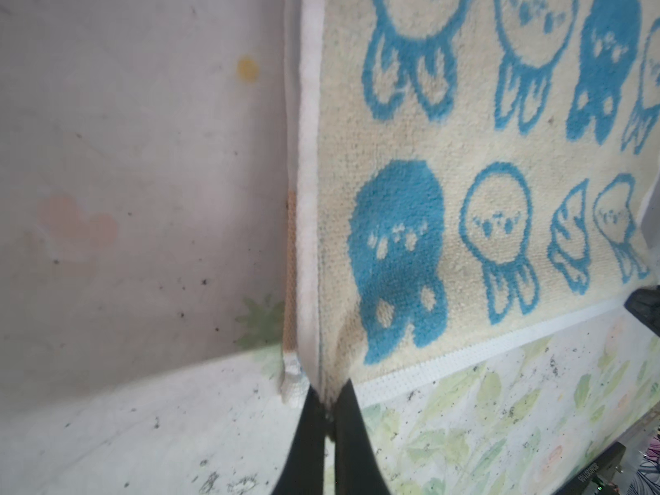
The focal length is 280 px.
Please report the distance between the lens and the surface at x=280, y=43. In inches, please.

3.0 in

How far back from the lens is the surface at x=12, y=327? In inches, please.

2.9 in

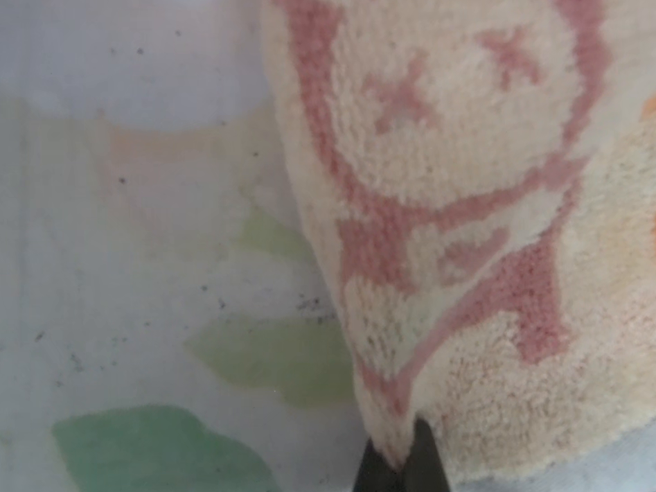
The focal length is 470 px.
Please report the distance between the lens and the surface at x=316, y=306. In inches, please.

3.6 in

How far back from the lens is the surface at x=241, y=287? In inches, please.

3.6 in

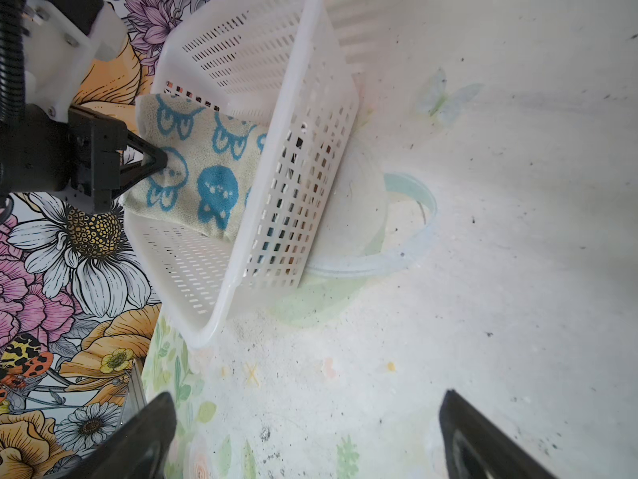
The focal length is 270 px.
Please report the distance between the lens and the surface at x=111, y=103. In inches, please.

16.6 in

How far back from the lens is the surface at x=9, y=258? In inches, please.

15.7 in

